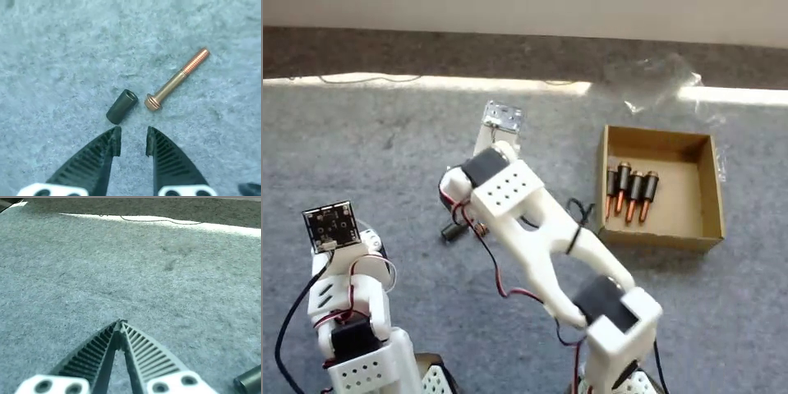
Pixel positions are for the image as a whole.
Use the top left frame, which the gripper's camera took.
Quick check: how far is the copper bolt at (176, 80) from the short black sleeve at (122, 106)?
5.8 cm
Tell me how far into the scene the copper bolt at (176, 80) sits, measured from the camera.
16.9 cm
Tell me the distance from the camera to the short black sleeve at (122, 106).
18.2 cm
what depth is point (183, 139) at
19.2 cm
Looking at this photo, is point (233, 92) or point (127, 160) farther from where the picture was taken?
Point (127, 160)
What's the distance to point (121, 83) from the camera position?
19.1 cm
